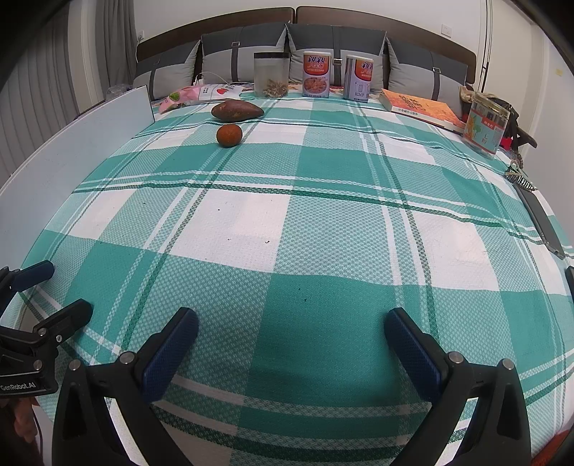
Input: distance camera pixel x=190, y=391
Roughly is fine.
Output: Approximately 8 cm.
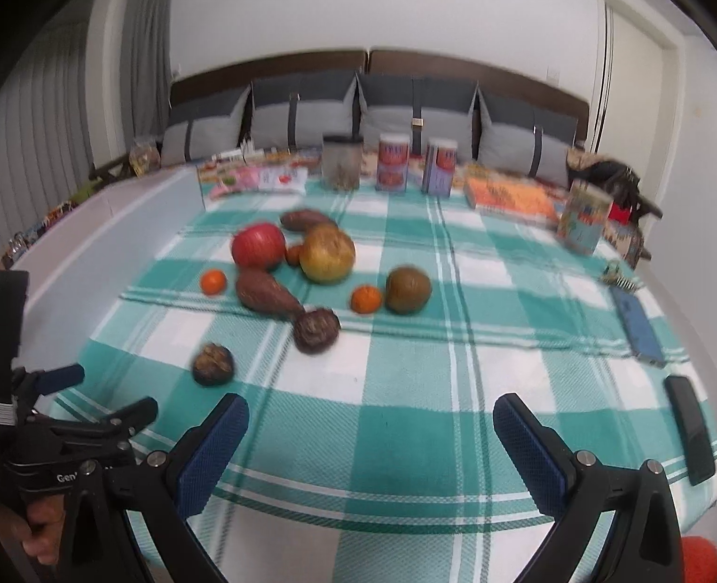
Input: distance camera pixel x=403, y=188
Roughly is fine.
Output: Approximately 57 cm.
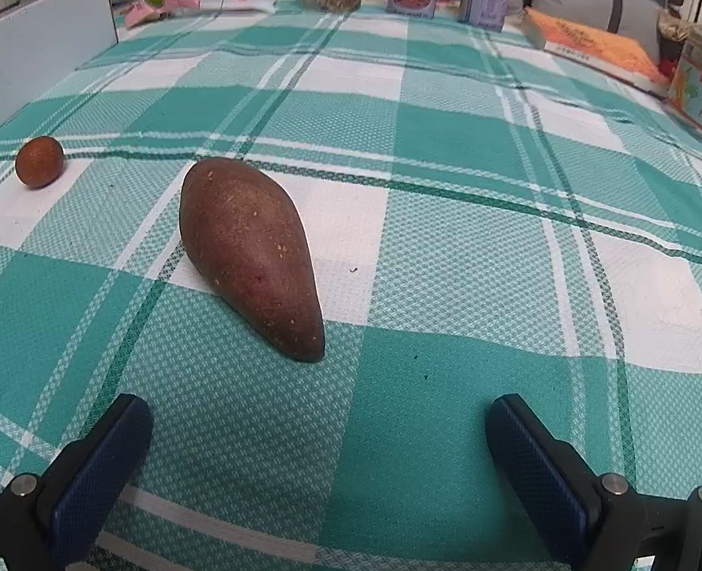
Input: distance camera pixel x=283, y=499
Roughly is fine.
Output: Approximately 9 cm.
